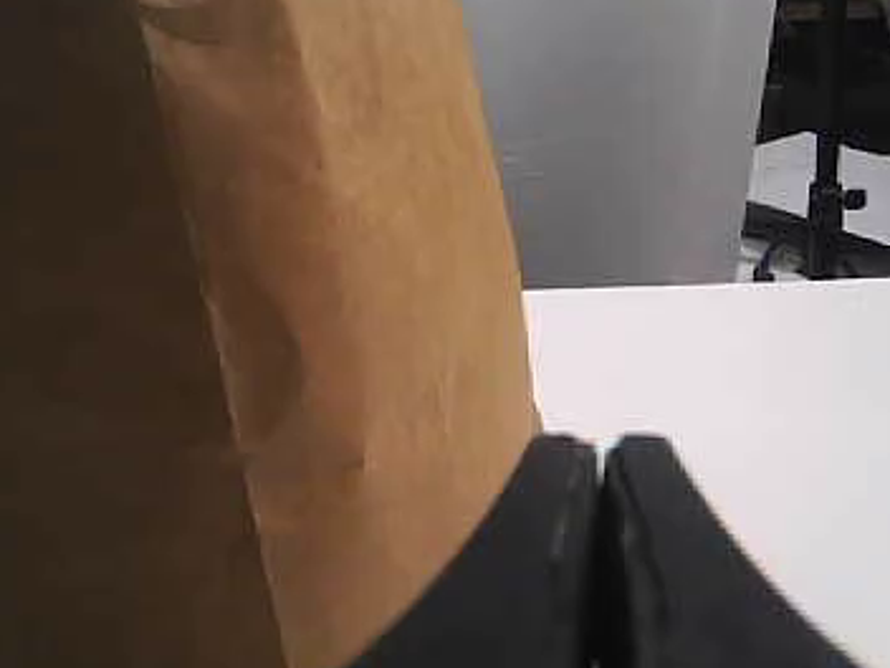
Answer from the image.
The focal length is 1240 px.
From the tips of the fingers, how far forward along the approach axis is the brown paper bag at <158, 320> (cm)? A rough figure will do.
Approximately 13 cm.
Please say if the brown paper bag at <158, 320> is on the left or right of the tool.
Should be left.
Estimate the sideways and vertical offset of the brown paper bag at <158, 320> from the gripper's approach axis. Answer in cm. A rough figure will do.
Move 9 cm to the left and 3 cm down.
